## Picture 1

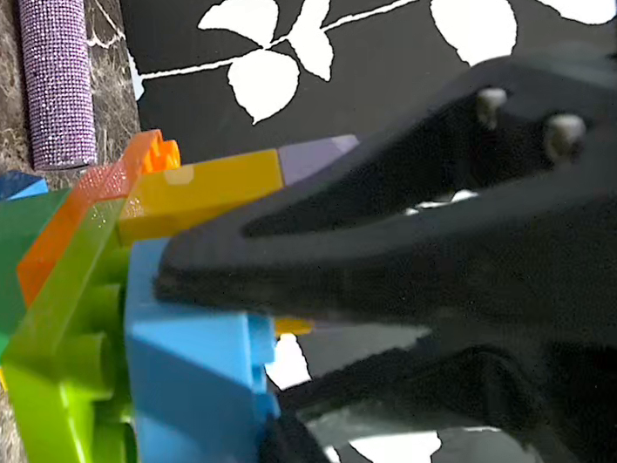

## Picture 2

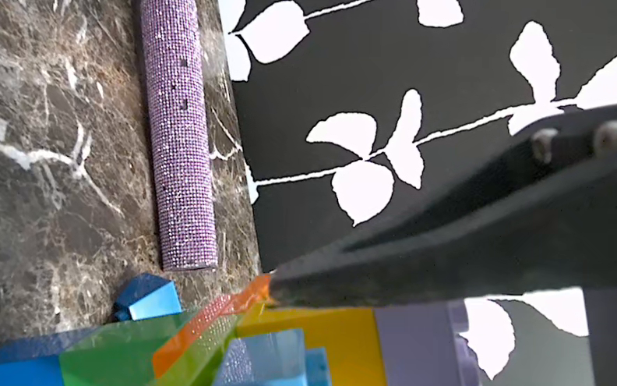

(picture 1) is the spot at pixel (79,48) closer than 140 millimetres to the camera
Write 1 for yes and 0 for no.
0
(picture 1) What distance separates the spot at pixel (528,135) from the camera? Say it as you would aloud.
one hundred ten millimetres
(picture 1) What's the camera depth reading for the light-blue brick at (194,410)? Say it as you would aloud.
ninety-seven millimetres
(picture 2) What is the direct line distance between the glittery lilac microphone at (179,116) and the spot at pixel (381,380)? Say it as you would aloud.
two hundred forty-eight millimetres
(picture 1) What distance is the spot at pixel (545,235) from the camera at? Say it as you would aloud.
eighty-four millimetres
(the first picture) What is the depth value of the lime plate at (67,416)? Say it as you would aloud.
ninety-one millimetres
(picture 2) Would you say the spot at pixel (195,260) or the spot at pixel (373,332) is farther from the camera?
the spot at pixel (195,260)
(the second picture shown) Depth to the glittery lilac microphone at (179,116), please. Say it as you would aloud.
three hundred forty-five millimetres
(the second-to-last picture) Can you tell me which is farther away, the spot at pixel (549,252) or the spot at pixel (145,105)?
the spot at pixel (145,105)
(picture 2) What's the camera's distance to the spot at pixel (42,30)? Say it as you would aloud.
two hundred forty-eight millimetres
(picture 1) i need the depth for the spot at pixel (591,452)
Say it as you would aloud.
one hundred twenty-one millimetres
